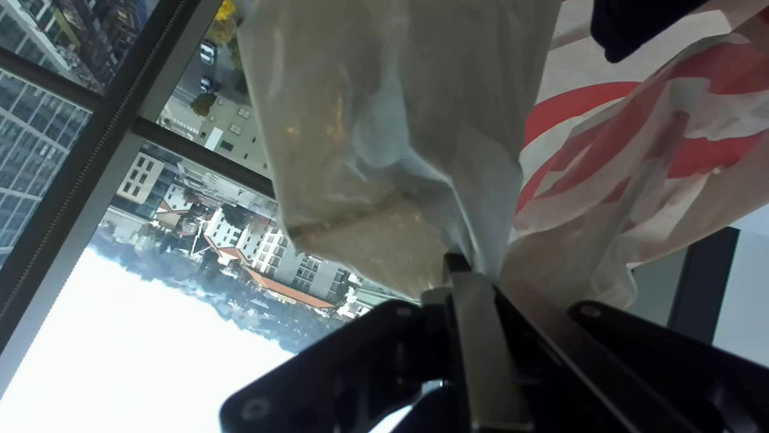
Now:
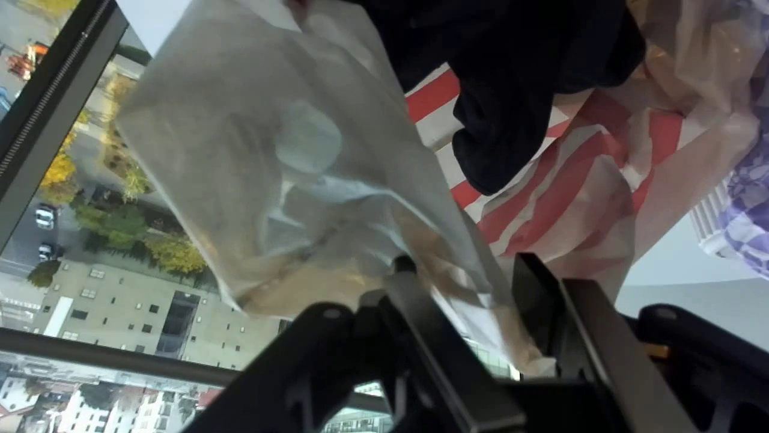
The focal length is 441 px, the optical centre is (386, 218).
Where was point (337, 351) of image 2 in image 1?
on the gripper
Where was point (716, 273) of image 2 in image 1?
out of view
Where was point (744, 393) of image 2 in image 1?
on the gripper
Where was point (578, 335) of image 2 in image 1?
on the gripper
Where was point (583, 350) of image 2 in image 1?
on the gripper
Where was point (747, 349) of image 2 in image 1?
on the gripper
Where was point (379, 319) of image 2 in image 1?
on the gripper
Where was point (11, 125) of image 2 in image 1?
out of view
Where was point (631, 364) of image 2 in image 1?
on the gripper
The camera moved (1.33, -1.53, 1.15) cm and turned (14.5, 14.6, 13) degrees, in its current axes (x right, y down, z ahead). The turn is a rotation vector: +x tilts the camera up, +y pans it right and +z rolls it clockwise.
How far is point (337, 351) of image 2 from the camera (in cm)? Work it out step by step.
Match in image 1: it moves with the camera, so can't triangulate
Depth by eye ≈ 10.8 cm
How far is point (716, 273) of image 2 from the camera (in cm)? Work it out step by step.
Match in image 1: out of view, so can't triangulate
Depth by eye ≈ 66.6 cm
